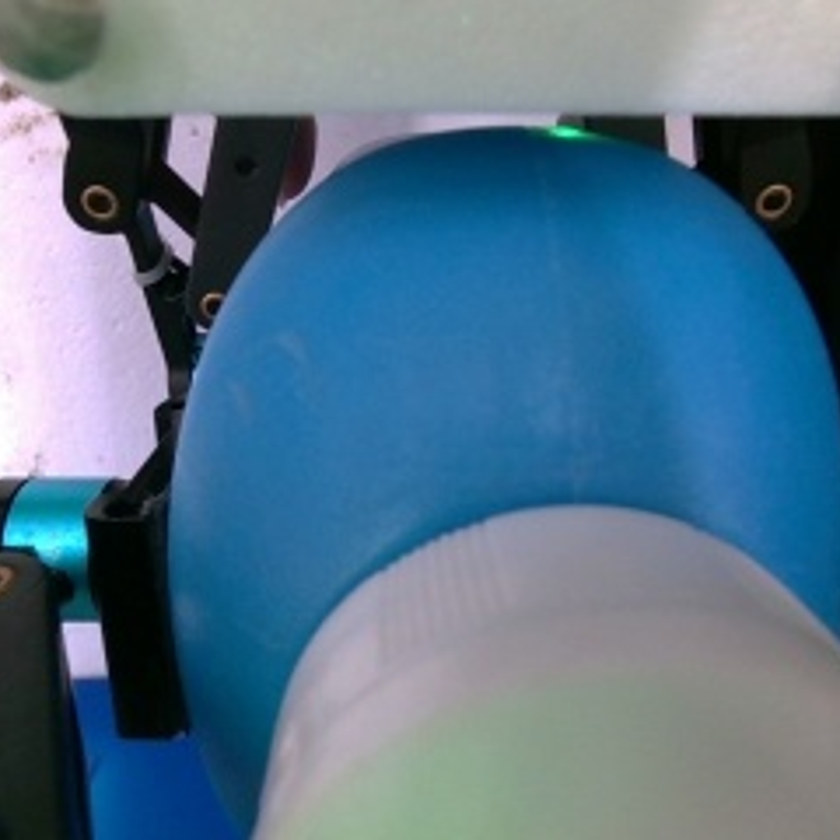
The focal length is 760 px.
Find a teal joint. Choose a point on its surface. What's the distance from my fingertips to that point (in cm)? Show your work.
Where the fingertips would meet: at (461, 462), depth ≈ 11.2 cm
Teal joint: at (50, 505), depth ≈ 10.0 cm
Forward = object depth − fingertip depth = 10.0 − 11.2 = -1.2 cm
Right of the fingertips ≈ -5.5 cm
Down from the fingertips ≈ 0.5 cm
Distance = √(forward² + right² + down²) = √((-1.2)² + (-5.5)² + 0.5²) = 5.7 cm
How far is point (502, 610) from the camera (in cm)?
5.8
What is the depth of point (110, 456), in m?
0.282
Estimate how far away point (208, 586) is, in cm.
8.0
